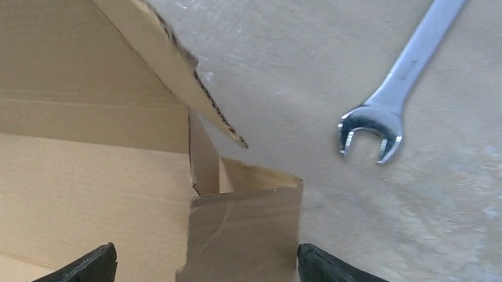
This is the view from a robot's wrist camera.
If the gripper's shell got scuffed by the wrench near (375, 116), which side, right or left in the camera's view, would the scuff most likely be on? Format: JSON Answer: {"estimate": "right"}
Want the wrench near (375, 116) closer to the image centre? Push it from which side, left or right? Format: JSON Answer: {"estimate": "right"}
